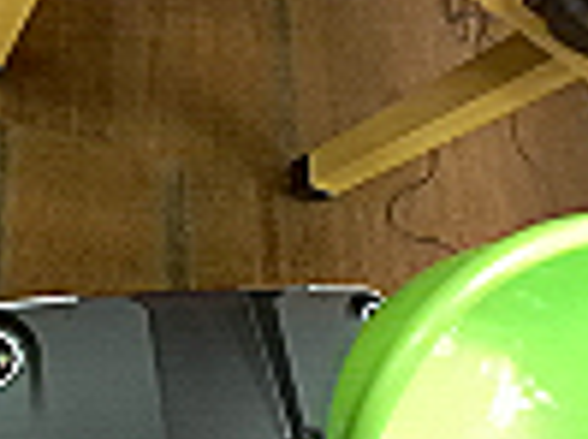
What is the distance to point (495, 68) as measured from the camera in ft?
2.83

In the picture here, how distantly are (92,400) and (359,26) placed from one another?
1.31m

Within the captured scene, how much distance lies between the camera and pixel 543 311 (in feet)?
0.52

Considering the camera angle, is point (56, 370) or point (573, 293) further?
point (56, 370)

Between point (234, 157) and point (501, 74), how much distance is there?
1.682ft

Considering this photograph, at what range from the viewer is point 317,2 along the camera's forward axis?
1444 mm

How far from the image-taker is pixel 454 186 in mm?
1633

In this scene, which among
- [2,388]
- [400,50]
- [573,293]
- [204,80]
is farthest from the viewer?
[400,50]

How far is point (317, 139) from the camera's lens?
130.0cm

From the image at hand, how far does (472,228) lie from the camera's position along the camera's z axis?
1.63 m

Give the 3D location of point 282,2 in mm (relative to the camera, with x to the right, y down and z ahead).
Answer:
(-33, -536, 1349)

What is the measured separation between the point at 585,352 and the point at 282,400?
57.1 cm

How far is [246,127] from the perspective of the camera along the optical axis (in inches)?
45.63

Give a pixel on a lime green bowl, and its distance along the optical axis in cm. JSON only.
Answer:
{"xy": [567, 352], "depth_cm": 16.2}

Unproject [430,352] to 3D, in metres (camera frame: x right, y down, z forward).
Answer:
(0.038, 0.038, 0.156)

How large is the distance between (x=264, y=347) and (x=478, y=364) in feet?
1.89

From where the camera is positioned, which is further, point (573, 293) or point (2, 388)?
point (2, 388)

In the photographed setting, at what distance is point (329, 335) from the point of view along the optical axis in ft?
2.47
